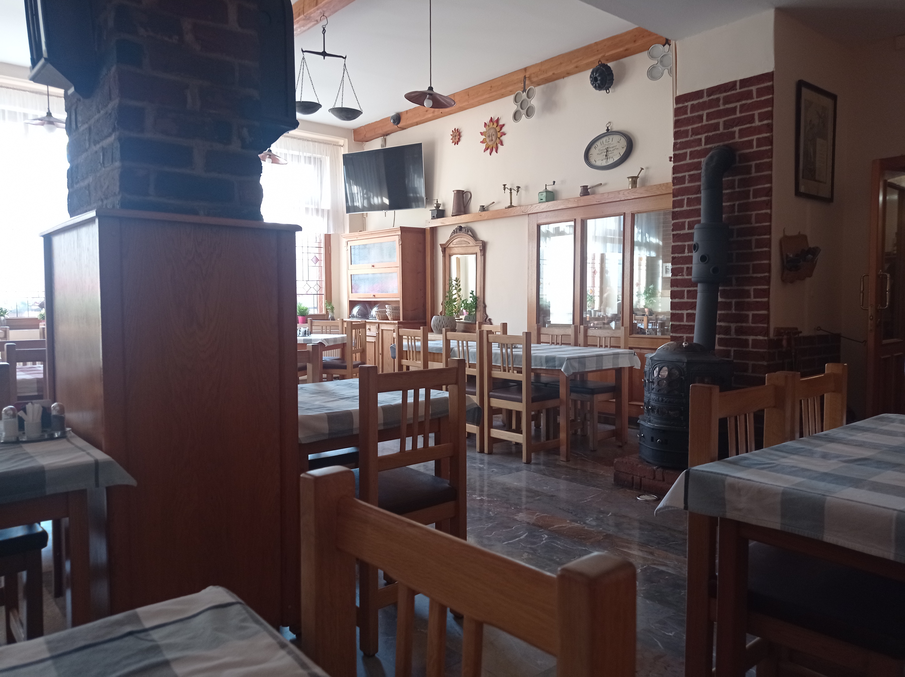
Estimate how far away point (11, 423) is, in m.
1.99
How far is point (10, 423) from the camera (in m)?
1.99
